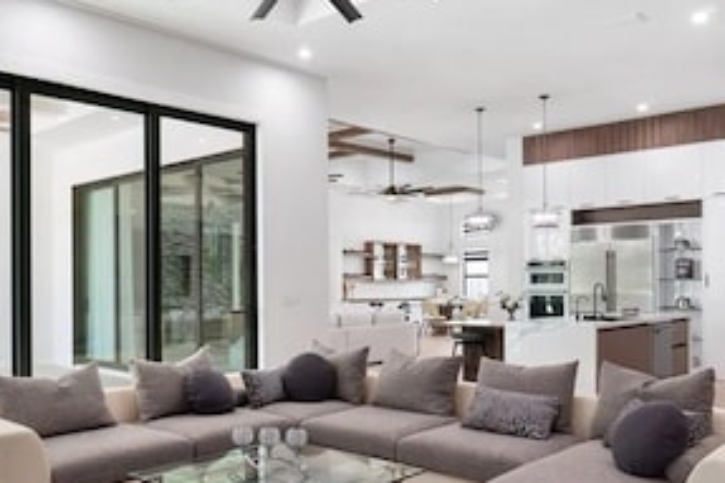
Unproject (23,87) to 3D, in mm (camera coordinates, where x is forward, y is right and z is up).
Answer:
(5521, -2590, 1162)

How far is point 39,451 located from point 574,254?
7514 mm

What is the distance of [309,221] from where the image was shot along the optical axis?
290 inches

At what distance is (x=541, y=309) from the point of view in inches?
329

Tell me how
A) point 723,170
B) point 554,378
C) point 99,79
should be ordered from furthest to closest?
1. point 723,170
2. point 99,79
3. point 554,378

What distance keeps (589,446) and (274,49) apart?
4.63 m

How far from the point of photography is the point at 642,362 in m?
7.29

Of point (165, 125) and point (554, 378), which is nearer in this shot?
point (554, 378)

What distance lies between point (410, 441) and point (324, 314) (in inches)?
138

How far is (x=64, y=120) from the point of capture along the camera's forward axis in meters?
5.94

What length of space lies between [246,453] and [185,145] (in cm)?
379

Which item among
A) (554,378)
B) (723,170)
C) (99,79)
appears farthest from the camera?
(723,170)

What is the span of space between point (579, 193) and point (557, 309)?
7.49ft

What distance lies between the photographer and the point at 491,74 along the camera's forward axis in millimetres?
7589

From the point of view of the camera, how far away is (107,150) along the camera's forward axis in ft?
20.7

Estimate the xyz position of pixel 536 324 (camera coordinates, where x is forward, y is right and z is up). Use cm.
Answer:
(701, 168, -83)

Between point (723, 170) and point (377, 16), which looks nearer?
point (377, 16)

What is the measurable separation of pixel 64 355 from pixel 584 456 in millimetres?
4307

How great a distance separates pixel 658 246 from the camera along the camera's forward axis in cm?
914

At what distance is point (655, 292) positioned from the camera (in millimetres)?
9062

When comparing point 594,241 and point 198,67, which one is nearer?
point 198,67

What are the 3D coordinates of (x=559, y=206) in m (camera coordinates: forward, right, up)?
(10.09, 2.70, 0.46)

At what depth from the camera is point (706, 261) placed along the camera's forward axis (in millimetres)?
8766
